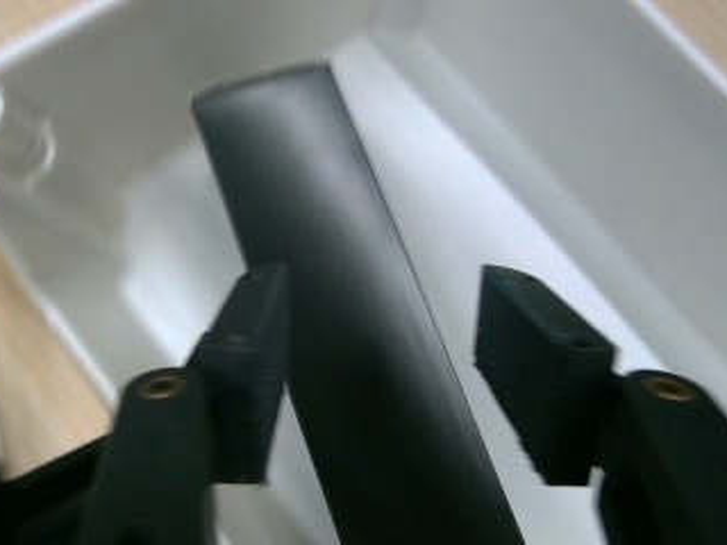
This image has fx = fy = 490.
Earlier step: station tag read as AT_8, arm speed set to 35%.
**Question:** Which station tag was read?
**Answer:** AT_8

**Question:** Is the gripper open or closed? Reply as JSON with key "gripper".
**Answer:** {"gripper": "open"}

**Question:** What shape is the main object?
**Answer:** Long and roughly rectangular

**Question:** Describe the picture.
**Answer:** A smooth black bar-like object lies in a white tray, with two dark gripper jaws in front of the camera.

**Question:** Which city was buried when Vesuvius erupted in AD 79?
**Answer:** Pompeii was buried by the eruption, along with nearby towns such as Herculaneum.

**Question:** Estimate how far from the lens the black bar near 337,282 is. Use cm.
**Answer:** 13.2 centimetres

